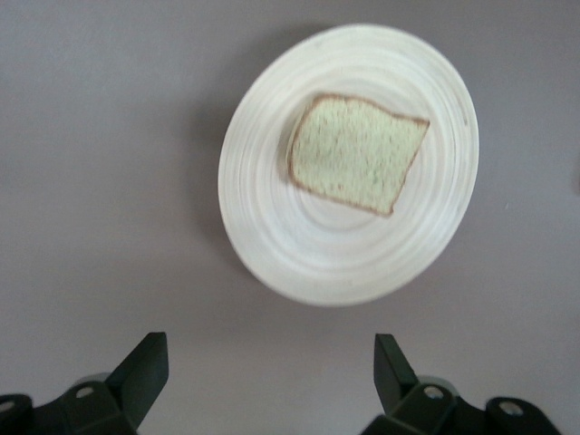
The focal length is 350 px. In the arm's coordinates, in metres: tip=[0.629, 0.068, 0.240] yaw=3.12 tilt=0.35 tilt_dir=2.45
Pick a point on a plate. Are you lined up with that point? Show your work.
Plate: at (324, 253)
Going straight down, the gripper lands at: (224, 224)
Offset right in the picture ≈ 0.119 m
Offset up in the picture ≈ -0.058 m
Picture right, in the arm's axes = (cos(yaw), sin(yaw)) = (cos(3.12), sin(3.12)) = (-1.000, 0.022)
Picture up, in the arm's axes = (-sin(yaw), cos(yaw)) = (-0.022, -1.000)
Move = offset right × picture right + offset up × picture up = 0.119 × (-1.000, 0.022) + (-0.058) × (-0.022, -1.000) = (-0.118, 0.061) m
Goal = tip + move = (0.629, 0.068) + (-0.118, 0.061) = (0.511, 0.129) m
Distance to move = √((-0.118)² + 0.061²) = 0.133 m
Lined up (within 0.02 m)? 0.133 ≥ 0.02, so no
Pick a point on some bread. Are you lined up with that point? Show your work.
Bread: at (353, 149)
Going straight down, the gripper lands at: (224, 224)
Offset right in the picture ≈ 0.141 m
Offset up in the picture ≈ 0.069 m
Picture right, in the arm's axes = (cos(yaw), sin(yaw)) = (cos(3.12), sin(3.12)) = (-1.000, 0.022)
Picture up, in the arm's axes = (-sin(yaw), cos(yaw)) = (-0.022, -1.000)
Move = offset right × picture right + offset up × picture up = 0.141 × (-1.000, 0.022) + 0.069 × (-0.022, -1.000) = (-0.143, -0.066) m
Goal = tip + move = (0.629, 0.068) + (-0.143, -0.066) = (0.486, 0.002) m
Distance to move = √((-0.143)² + (-0.066)²) = 0.157 m
Lined up (within 0.02 m)? 0.157 ≥ 0.02, so no
